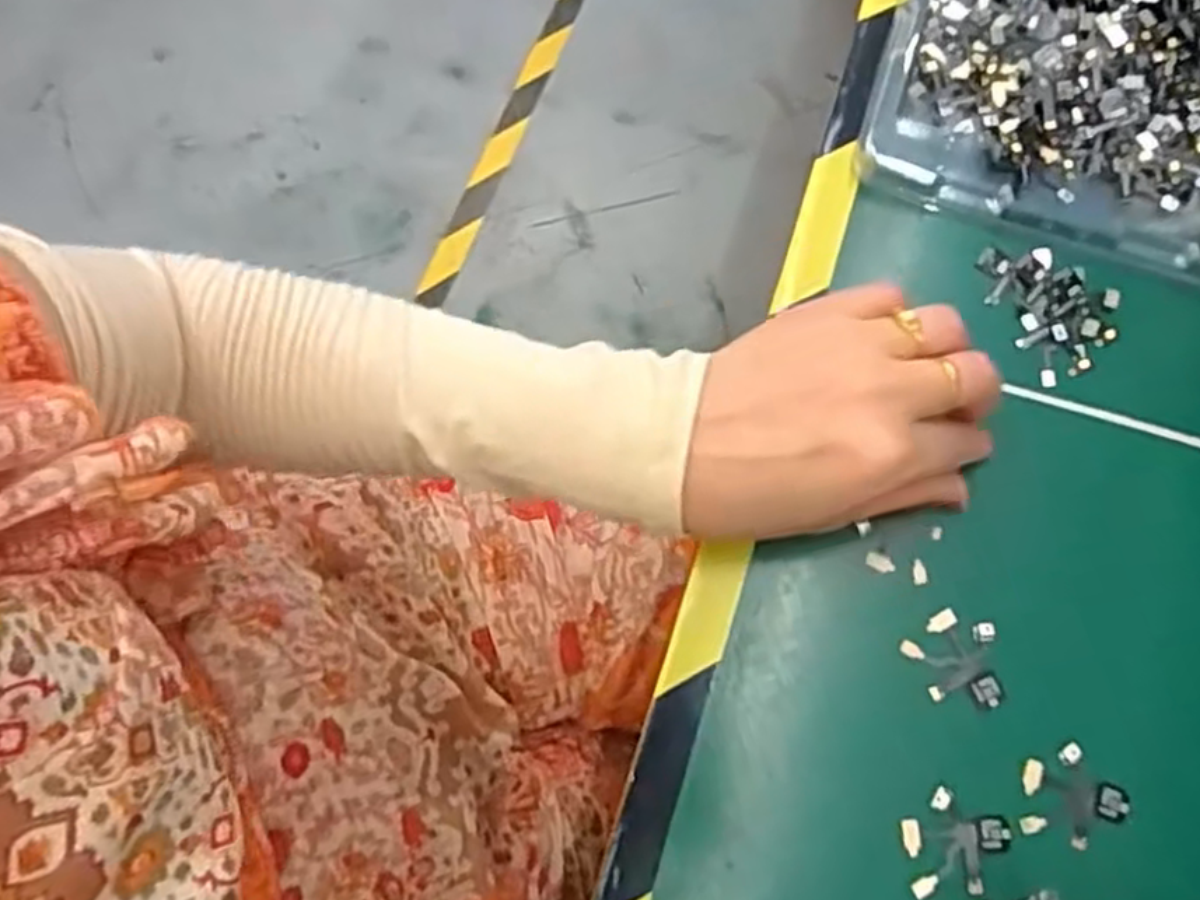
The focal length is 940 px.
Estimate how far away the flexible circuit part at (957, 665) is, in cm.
33.1
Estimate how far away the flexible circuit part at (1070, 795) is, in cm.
31.7
